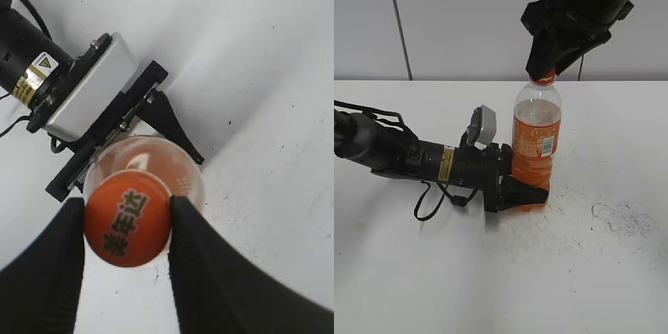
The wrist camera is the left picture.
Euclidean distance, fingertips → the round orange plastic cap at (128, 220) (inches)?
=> Around 0.7 in to the round orange plastic cap at (128, 220).
